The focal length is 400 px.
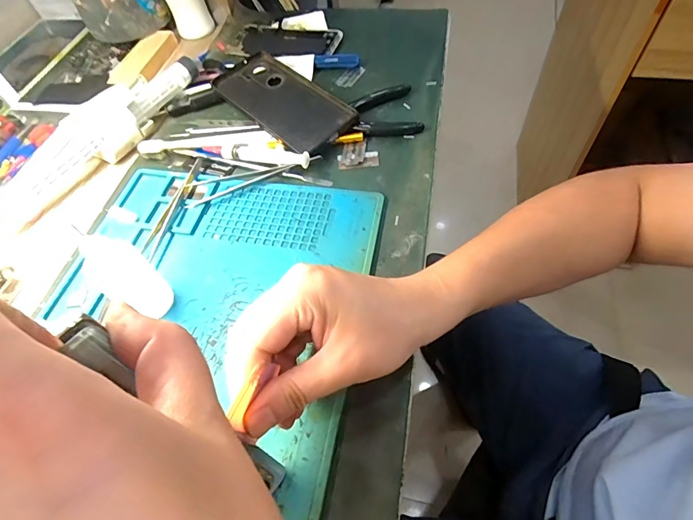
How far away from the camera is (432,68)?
44.7cm

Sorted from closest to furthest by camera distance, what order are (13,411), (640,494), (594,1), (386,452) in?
(13,411)
(386,452)
(640,494)
(594,1)

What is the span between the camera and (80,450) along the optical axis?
0.080m

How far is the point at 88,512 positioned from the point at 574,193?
0.335 metres

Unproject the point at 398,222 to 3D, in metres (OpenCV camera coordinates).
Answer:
(0.044, -0.032, 0.338)

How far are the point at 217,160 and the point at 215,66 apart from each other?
0.157 m

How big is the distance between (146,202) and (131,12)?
304 millimetres

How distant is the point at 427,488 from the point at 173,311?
0.793m

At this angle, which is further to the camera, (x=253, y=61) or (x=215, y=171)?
(x=253, y=61)

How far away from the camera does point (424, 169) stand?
0.369 m

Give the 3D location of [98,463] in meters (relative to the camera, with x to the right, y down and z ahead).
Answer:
(-0.050, 0.041, 0.080)

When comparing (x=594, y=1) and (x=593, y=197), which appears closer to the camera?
(x=593, y=197)

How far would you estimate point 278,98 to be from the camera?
1.399 ft

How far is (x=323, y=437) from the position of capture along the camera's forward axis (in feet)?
0.814

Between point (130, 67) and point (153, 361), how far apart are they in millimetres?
501

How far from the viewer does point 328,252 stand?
1.075 ft

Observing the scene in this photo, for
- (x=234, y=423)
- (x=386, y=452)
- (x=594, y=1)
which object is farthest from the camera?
(x=594, y=1)

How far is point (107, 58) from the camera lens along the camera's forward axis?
527mm

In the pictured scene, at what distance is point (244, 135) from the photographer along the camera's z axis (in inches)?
15.90

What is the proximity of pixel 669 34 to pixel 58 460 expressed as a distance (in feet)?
2.557

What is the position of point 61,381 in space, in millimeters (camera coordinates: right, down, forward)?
(-62, 26, 86)

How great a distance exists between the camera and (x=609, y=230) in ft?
0.976

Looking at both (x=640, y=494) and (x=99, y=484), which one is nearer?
(x=99, y=484)
